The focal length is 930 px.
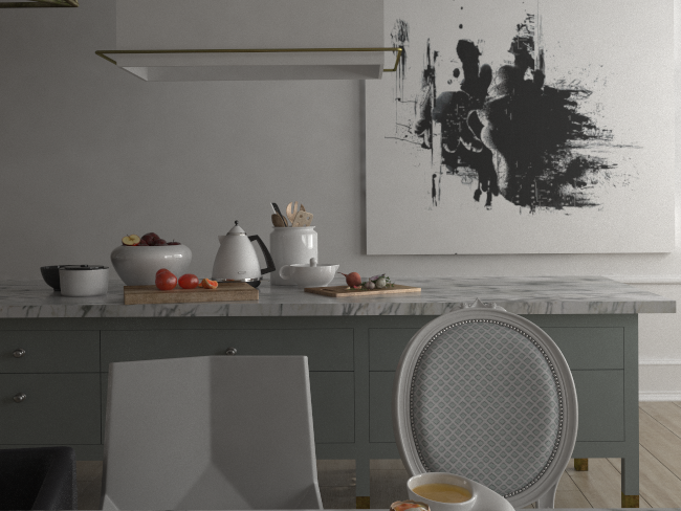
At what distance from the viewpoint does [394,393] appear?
5.95 feet

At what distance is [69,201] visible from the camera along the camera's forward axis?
4.73 metres

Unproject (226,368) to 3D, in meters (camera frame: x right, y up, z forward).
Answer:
(-0.21, -0.21, 1.77)

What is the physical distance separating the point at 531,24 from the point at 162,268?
2.53m

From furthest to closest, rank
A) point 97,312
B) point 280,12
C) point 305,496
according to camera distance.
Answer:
point 280,12 → point 97,312 → point 305,496

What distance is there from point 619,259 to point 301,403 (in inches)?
130

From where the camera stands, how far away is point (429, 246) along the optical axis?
184 inches

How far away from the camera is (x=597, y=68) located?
459 centimetres

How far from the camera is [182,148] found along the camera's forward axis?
4.70 metres

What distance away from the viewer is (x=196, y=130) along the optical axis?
185 inches

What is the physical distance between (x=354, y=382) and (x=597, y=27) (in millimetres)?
2600

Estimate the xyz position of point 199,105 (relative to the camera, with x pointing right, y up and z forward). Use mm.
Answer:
(-715, 763, 4686)

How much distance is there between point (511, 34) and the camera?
4.59 meters

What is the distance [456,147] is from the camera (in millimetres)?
4631

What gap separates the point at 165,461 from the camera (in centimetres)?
172

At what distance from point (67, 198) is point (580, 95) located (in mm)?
2644

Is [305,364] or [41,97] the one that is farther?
[41,97]

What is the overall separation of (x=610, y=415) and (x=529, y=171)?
6.53ft

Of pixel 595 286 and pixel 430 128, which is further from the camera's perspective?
pixel 430 128

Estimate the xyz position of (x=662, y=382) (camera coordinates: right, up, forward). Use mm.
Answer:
(1623, -639, 4703)

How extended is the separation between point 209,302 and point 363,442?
639 mm

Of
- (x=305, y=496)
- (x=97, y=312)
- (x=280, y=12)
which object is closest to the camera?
(x=305, y=496)

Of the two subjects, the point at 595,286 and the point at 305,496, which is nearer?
the point at 305,496
